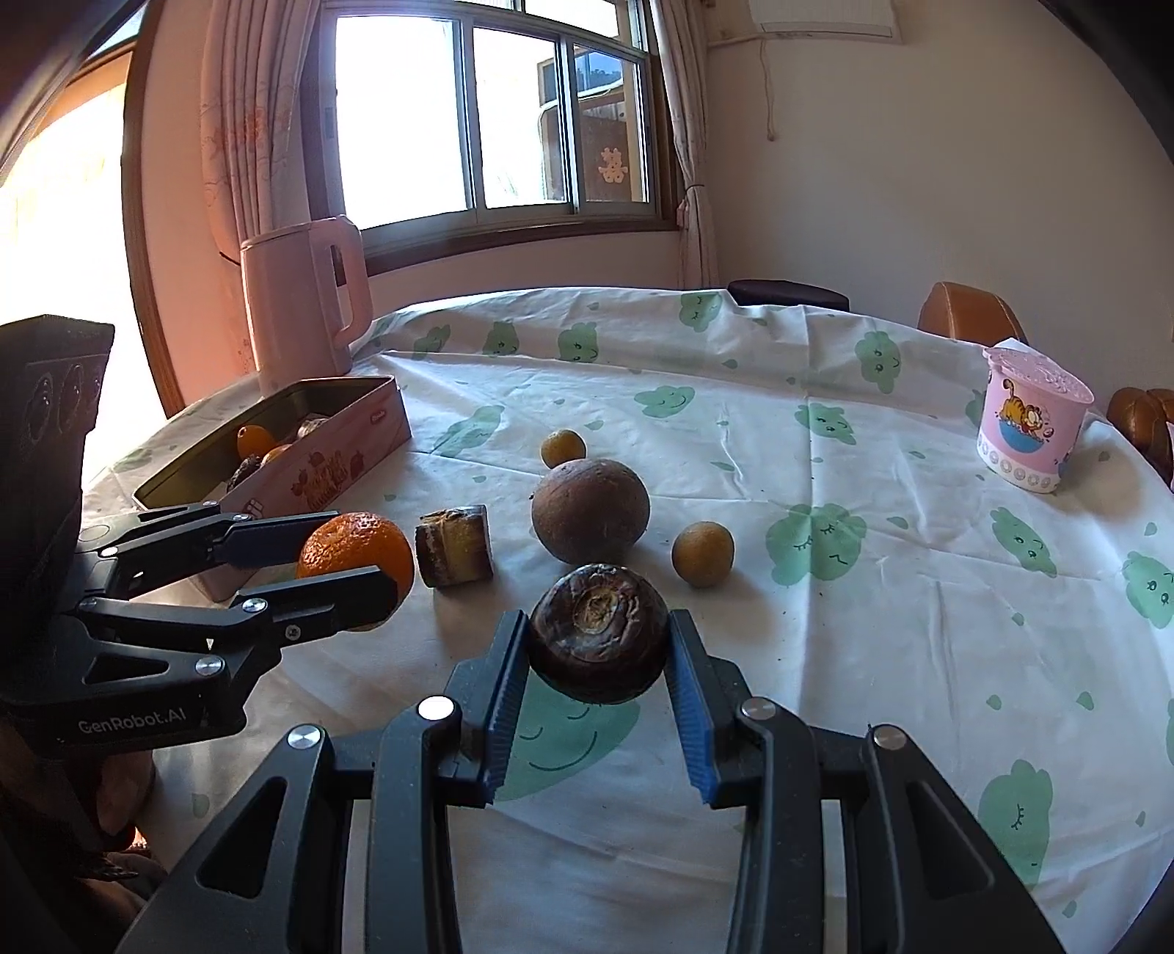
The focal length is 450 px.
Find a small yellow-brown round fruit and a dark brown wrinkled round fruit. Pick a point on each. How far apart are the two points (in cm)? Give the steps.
Small yellow-brown round fruit: at (702, 555), depth: about 17.3 cm
Dark brown wrinkled round fruit: at (599, 639), depth: about 10.5 cm
Gap in the image plane: about 4.4 cm
Depth gap = 17.3 - 10.5 = 6.8 cm
Distance = sqrt(gap in the image plane^2 + depth gap^2) = sqrt(4.4^2 + 6.8^2) = 8.1 cm
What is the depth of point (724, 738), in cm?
7.1
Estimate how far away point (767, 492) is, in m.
0.228
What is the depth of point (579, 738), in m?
0.131
